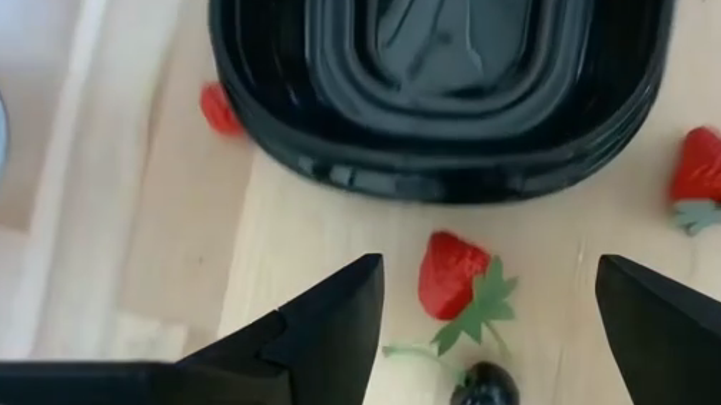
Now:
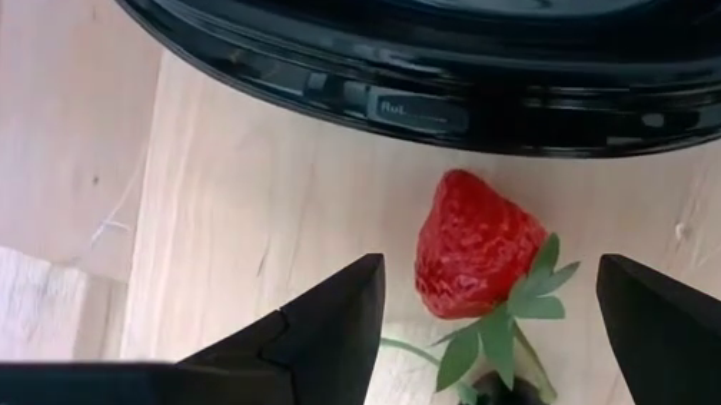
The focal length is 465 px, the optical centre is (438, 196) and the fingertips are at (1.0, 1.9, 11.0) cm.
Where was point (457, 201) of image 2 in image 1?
[440, 244]
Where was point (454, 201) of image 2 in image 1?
[439, 246]
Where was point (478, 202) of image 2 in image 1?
[453, 245]
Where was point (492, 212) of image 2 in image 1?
[461, 250]
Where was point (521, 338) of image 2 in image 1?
[490, 327]
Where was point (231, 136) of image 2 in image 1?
[294, 220]
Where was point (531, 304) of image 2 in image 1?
[491, 304]
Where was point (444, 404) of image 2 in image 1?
[445, 392]
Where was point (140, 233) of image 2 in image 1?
[229, 291]
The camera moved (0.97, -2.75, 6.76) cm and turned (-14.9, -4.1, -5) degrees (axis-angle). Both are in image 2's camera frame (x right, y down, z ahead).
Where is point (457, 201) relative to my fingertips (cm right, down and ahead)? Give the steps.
Match in image 1: (440, 244)
Lens distortion: small
With the camera's turn undone = (440, 244) rotated by (14.9, 4.1, 5) degrees = (475, 124)
Disparity in y = 124 − 201 = -77 px
Pixels from centre = 124 − 196 = -72 px
Depth = (focal length × move down − pixels from centre × move ahead) / disparity = (465 × (-2.75) − (-72) × 6.76) / (-77) = (-1278.75 − (-486.72)) / (-77) = -792.03 / (-77) = 10.3 cm
Right of the camera = (x − centre x) × depth / focal length = (457 − 438) × 10.3 / 465 = 0.4 cm
Down from the camera = (y − centre y) × depth / focal length = (201 − 196) × 10.3 / 465 = 0.1 cm
Offset = (right, down, depth) − fingertips = (0.4, 0.1, 10.3) − (1.0, 1.9, 11.0) = (-0.6, -1.8, -0.7) cm
If I closed now, would that point be between the fingertips? no
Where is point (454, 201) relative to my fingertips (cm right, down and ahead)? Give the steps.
Match in image 1: (439, 246)
Lens distortion: small
With the camera's turn undone = (439, 246) rotated by (14.9, 4.1, 5) degrees = (474, 126)
Disparity in y = 126 − 201 = -75 px
Pixels from centre = 126 − 196 = -70 px
Depth = (focal length × move down − pixels from centre × move ahead) / disparity = (465 × (-2.75) − (-70) × 6.76) / (-75) = (-1278.75 − (-473.2)) / (-75) = -805.55 / (-75) = 10.7 cm
Right of the camera = (x − centre x) × depth / focal length = (454 − 438) × 10.7 / 465 = 0.4 cm
Down from the camera = (y − centre y) × depth / focal length = (201 − 196) × 10.7 / 465 = 0.1 cm
Offset = (right, down, depth) − fingertips = (0.4, 0.1, 10.7) − (1.0, 1.9, 11.0) = (-0.6, -1.8, -0.3) cm
If I closed now, would that point be between the fingertips? maybe
